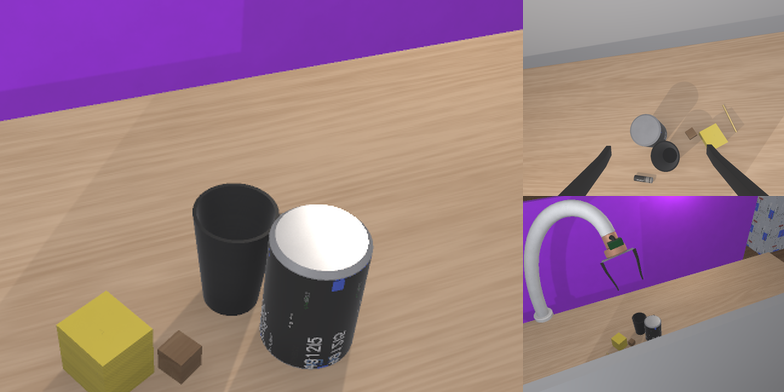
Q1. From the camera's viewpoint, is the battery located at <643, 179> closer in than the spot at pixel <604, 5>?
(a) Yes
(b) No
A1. a

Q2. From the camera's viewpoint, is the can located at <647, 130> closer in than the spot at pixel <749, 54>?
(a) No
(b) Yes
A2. b

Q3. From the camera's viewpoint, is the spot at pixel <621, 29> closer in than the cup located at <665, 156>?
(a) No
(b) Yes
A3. a

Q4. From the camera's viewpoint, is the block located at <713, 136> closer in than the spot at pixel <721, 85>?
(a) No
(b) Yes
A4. b

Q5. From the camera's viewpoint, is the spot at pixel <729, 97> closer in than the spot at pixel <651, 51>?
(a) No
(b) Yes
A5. b

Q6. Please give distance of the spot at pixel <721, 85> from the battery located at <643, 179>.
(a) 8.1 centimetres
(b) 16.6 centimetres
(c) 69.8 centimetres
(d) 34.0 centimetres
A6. d

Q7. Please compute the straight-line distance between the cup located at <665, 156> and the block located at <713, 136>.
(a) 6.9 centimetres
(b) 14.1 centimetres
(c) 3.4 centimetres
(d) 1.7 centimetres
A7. b

